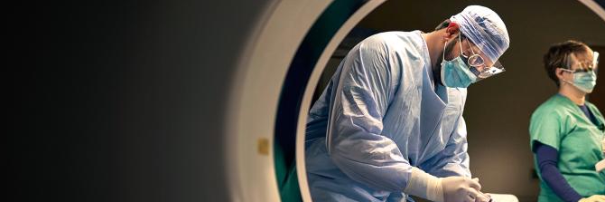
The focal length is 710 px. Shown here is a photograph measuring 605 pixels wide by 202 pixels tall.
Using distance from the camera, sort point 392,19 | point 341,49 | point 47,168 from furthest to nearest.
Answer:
1. point 392,19
2. point 341,49
3. point 47,168

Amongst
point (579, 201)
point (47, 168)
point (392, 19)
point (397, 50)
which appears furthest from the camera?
point (392, 19)

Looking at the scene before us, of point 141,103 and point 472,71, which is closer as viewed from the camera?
point 141,103

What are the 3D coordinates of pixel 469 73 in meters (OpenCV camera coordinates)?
(0.44, -0.07, 1.90)

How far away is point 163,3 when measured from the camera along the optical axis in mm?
535

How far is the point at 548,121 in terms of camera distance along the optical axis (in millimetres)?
2547

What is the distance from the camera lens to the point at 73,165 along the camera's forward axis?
1.72 feet

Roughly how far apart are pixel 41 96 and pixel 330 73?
362cm

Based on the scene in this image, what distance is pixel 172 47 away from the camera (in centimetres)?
53

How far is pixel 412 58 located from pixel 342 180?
1.23 feet

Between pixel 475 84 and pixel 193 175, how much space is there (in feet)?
13.3

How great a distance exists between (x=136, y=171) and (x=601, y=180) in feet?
7.67

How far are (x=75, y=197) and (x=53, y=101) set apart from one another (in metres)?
0.07

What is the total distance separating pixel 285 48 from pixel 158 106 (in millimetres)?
132

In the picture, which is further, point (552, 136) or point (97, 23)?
point (552, 136)

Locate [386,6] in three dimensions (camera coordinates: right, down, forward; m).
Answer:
(0.51, -0.57, 4.37)

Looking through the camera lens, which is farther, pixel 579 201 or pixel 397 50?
pixel 579 201

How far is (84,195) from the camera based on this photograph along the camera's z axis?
1.72 ft

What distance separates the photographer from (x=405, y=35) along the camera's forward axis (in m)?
1.89

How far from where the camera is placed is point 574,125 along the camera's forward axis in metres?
2.55

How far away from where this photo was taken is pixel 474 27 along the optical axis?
1.89 meters

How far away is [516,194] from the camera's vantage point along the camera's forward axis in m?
4.43

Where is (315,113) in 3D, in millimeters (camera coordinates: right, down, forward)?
(33, 34, 1847)
